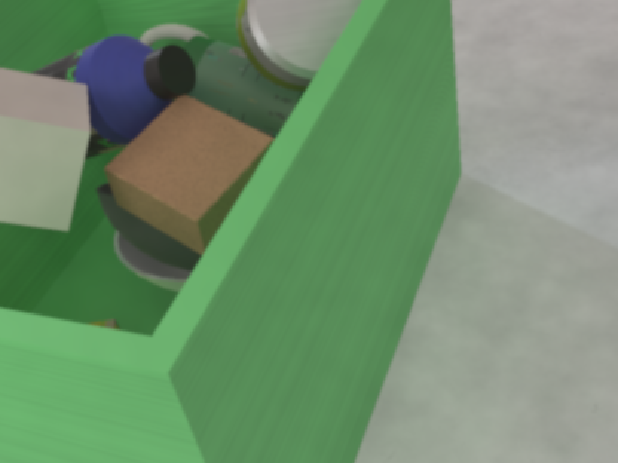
Input: If I drew a straight line from the surface at (x=2, y=27) to the surface at (x=94, y=100), how long would it be? Round it. Don't use digits.
Output: six inches
Input: If I drew a straight line from the block near (x=21, y=149) to the box near (x=187, y=171), how long would it be? Round it. Don't use digits.
Output: four inches
Input: If I drew a straight line from the can near (x=297, y=14) to the surface at (x=171, y=18), how long would it be? Round it. Don't use digits.
Output: seven inches
Input: If I drew a straight line from the surface at (x=146, y=40) to the surface at (x=57, y=299), how long would it be? Round it. Don't use digits.
Output: eight inches
Input: If I drew a straight line from the surface at (x=283, y=104) to the surface at (x=125, y=278), how long would it be? Round it. Don't use digits.
Output: eight inches
